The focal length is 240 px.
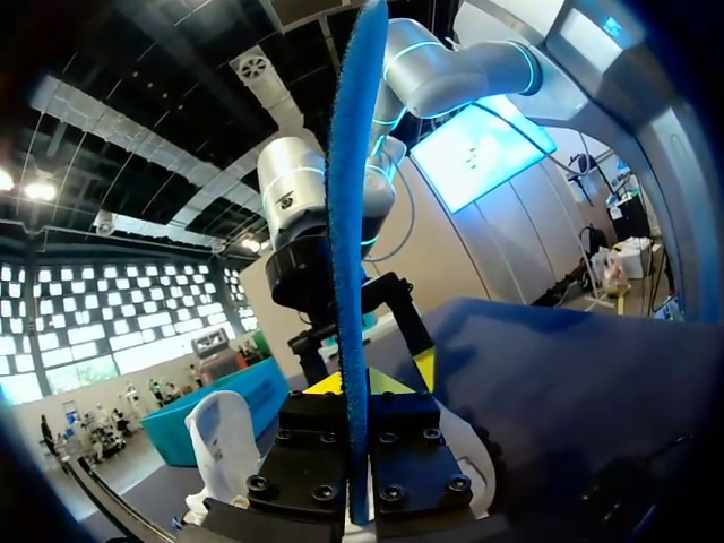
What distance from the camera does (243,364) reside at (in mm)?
3214

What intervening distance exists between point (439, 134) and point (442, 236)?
88.7cm

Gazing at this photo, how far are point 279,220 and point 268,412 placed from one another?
1.597 ft

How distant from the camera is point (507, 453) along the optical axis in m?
0.13

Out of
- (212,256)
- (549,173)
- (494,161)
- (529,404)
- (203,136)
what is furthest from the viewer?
(212,256)

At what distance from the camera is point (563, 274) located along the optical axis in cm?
178.5

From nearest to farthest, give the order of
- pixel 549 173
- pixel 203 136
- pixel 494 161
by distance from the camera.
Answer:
pixel 494 161 < pixel 549 173 < pixel 203 136

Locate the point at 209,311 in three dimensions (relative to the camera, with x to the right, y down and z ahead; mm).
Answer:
(-4959, 1137, 6727)

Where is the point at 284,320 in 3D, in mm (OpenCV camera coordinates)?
(-836, 481, 2525)

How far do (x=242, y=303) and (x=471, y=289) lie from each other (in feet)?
23.84

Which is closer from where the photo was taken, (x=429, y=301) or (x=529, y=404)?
(x=529, y=404)

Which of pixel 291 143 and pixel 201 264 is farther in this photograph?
pixel 201 264

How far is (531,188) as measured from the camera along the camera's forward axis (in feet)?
5.94

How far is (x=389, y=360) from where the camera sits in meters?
0.59

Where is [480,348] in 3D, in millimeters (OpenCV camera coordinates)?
(211, 126, 371)

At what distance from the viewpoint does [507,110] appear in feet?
3.83

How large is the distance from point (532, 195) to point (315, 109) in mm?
4978

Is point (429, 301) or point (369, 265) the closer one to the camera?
point (429, 301)

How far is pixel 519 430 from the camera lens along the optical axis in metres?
0.15

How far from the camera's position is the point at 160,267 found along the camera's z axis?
18.874 ft

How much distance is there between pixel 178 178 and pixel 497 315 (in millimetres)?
6522

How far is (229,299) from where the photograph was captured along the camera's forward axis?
286.06 inches

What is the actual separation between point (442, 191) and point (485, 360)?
67.90 inches
